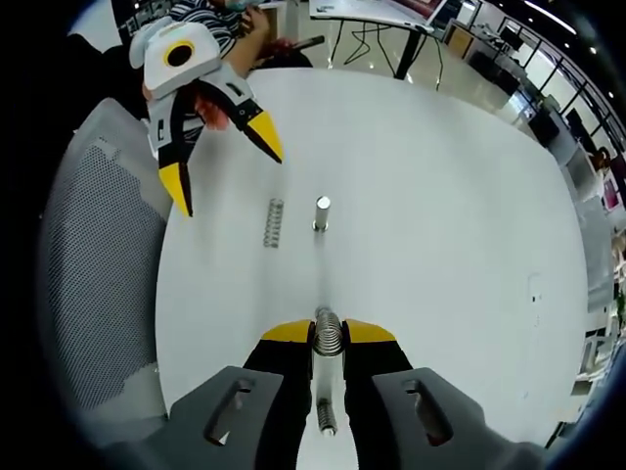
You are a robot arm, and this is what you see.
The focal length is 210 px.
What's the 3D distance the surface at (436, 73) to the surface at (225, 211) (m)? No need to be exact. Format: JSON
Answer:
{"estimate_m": 3.02}
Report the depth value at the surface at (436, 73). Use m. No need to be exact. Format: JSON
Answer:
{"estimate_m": 1.78}
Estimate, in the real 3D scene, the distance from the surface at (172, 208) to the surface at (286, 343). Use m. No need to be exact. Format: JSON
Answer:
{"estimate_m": 0.24}
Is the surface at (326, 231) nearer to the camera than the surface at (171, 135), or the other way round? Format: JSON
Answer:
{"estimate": "surface at (171, 135)"}
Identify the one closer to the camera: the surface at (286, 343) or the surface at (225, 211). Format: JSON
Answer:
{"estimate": "surface at (286, 343)"}
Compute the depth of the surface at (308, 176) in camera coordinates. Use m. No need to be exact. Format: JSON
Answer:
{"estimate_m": 0.25}
